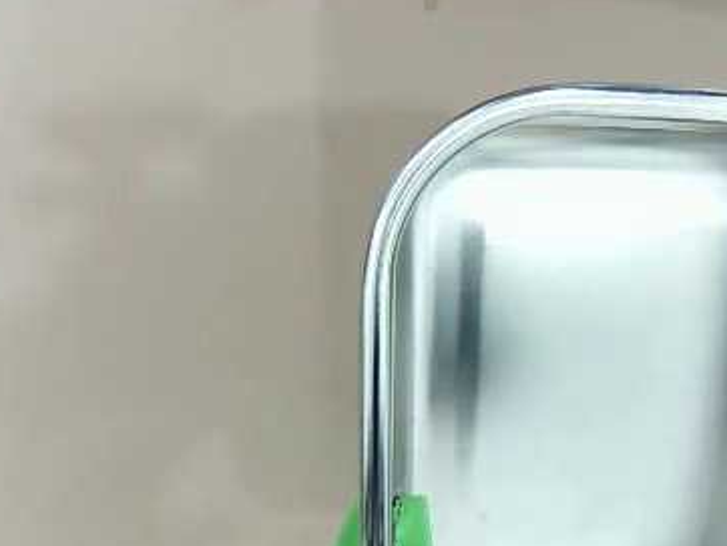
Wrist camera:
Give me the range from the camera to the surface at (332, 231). 34.5 cm.
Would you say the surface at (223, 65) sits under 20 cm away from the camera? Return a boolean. False
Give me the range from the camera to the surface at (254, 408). 35.2 cm.
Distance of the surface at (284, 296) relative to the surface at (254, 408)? 5.8 cm.
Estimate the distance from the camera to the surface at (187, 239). 33.8 cm.
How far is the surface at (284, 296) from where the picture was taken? 34.6 cm.
